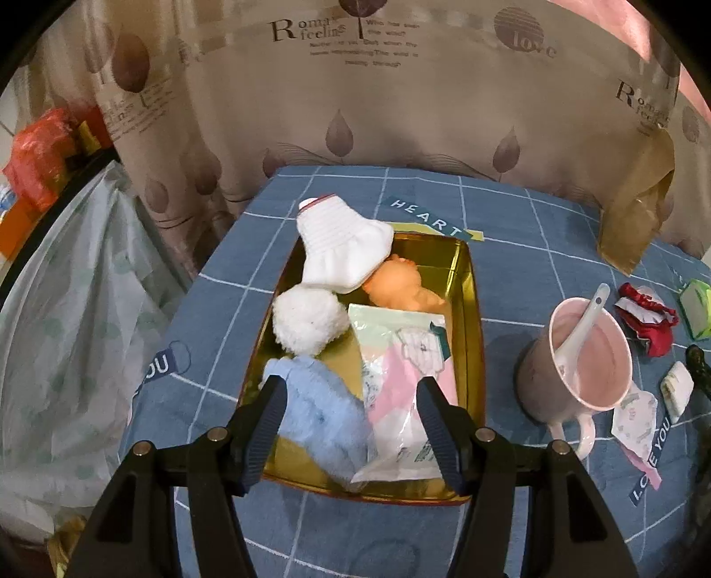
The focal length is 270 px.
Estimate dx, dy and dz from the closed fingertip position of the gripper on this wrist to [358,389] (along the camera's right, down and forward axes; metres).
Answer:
(0.007, 0.037, 0.099)

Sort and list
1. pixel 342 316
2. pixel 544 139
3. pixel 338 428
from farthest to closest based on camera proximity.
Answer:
pixel 544 139 → pixel 342 316 → pixel 338 428

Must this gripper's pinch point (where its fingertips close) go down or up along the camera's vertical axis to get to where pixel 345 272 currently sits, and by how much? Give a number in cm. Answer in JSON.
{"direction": "up", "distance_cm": 6.4}

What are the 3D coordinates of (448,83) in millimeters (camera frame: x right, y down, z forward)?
(144, -327, 280)

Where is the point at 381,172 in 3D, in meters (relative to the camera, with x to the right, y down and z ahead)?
(0.054, -0.230, 0.425)

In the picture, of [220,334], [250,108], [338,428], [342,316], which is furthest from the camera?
[250,108]

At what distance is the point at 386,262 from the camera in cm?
25.1

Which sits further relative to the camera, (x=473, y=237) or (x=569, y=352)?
(x=473, y=237)

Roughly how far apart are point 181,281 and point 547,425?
86.3 cm

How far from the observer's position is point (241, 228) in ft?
1.184

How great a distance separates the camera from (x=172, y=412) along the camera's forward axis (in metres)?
0.222

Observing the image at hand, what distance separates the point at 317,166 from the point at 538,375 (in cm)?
47.4

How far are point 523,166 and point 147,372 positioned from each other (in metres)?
0.629

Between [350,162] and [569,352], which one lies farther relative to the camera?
[350,162]

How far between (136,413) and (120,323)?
42.3 cm

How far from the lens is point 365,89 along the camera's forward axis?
31.8 cm

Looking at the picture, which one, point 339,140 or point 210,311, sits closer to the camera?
point 210,311

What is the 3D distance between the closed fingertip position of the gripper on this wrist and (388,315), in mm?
72

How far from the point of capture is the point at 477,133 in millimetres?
338

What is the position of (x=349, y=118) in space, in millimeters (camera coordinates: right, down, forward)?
(-2, -307, 370)

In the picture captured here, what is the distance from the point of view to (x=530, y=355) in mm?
190

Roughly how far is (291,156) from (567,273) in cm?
50.3

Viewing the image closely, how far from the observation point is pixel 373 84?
0.307 metres

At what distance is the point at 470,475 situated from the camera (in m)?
0.060

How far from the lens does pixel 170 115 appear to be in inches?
13.80

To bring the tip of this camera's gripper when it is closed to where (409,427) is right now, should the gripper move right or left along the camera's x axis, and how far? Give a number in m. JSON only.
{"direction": "right", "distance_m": 0.036}
